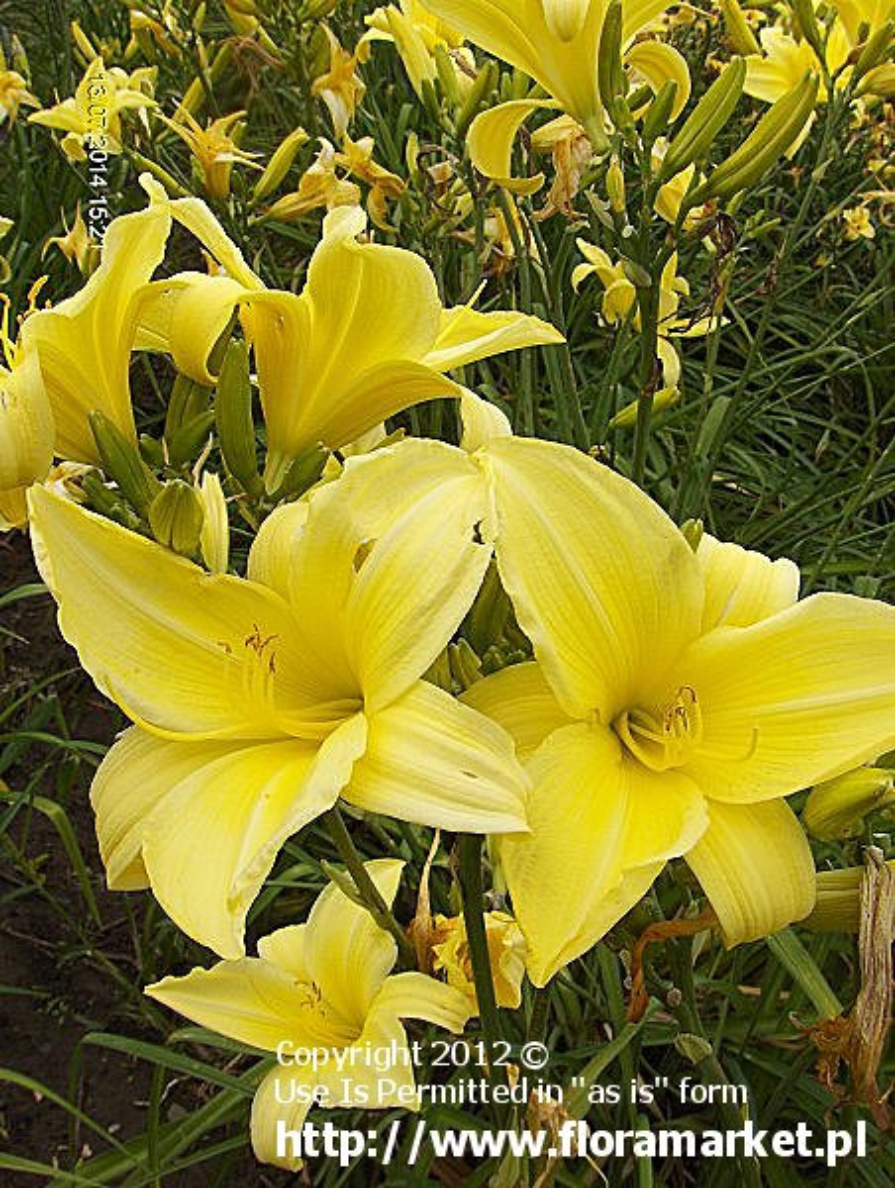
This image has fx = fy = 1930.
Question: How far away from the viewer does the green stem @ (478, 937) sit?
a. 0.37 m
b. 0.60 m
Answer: b

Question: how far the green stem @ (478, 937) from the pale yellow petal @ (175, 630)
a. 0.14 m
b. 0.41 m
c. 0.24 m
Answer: a

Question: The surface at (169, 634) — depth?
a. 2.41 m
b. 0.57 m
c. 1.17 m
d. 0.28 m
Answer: b

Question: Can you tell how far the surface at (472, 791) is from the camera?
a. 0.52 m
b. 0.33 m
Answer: a

